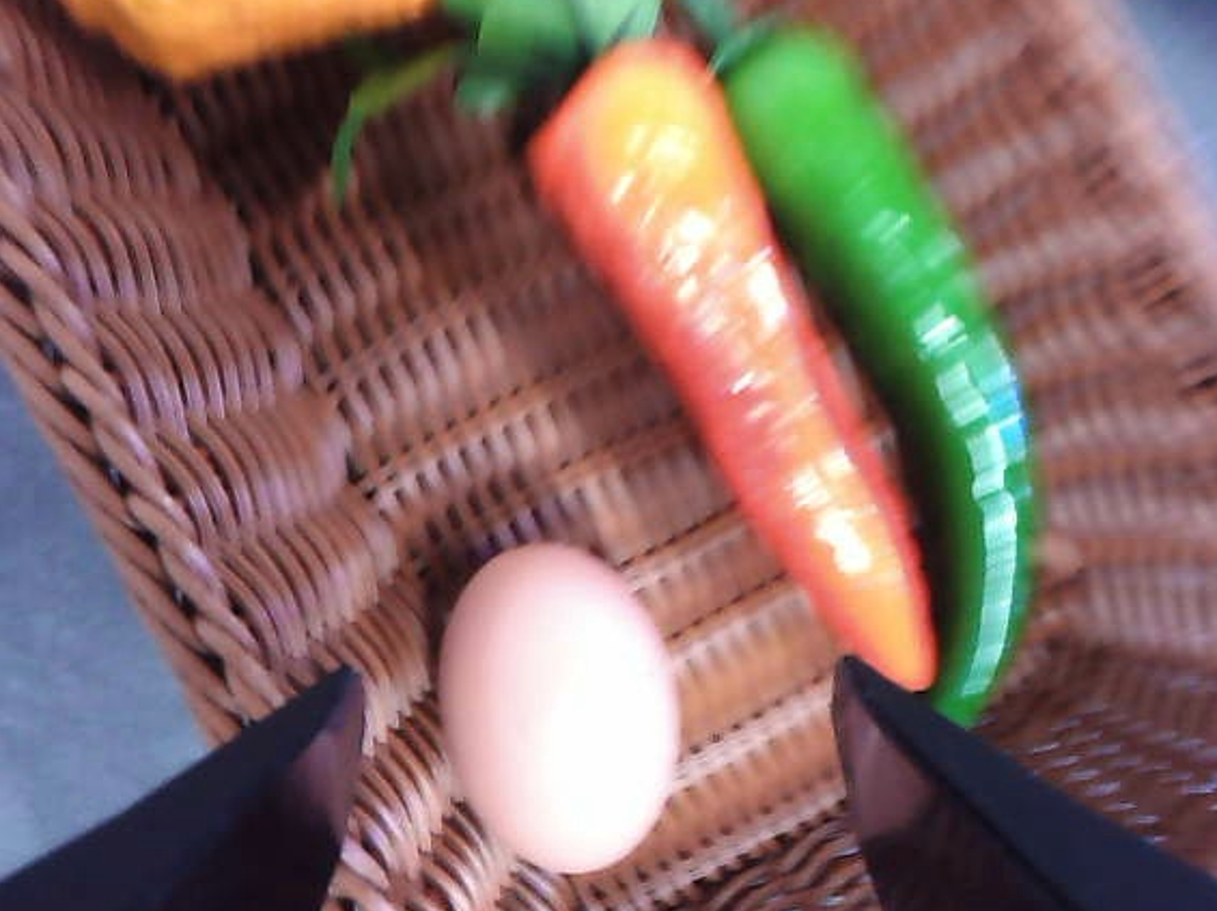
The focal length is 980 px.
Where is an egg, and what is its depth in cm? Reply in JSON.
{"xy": [554, 673], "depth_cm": 17.1}
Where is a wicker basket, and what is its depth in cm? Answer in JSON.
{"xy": [306, 408], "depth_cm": 19.7}
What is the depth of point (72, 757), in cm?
20.2
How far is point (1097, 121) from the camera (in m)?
0.183
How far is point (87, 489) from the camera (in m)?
0.148
